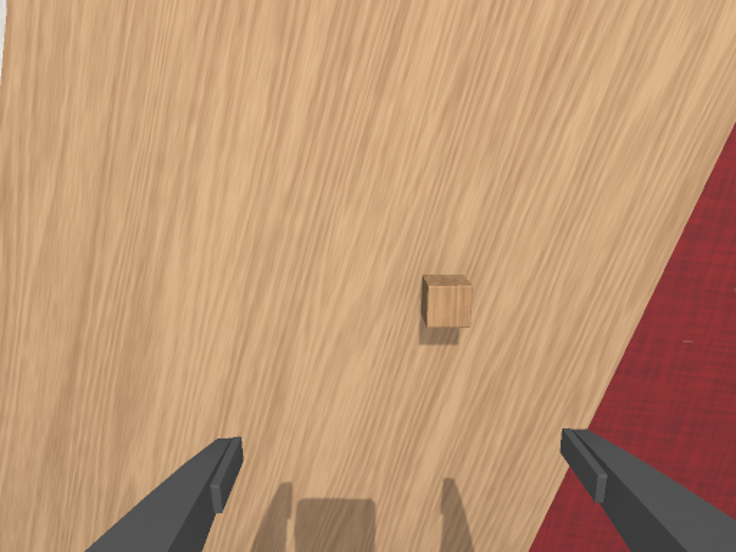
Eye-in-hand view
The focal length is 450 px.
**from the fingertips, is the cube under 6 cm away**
Nope.

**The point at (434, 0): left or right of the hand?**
right

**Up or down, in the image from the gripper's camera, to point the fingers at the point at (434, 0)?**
up

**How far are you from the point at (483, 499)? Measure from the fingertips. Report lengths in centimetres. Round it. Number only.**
21

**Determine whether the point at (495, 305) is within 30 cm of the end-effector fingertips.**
Yep.

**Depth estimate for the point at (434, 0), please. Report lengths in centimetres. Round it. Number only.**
22

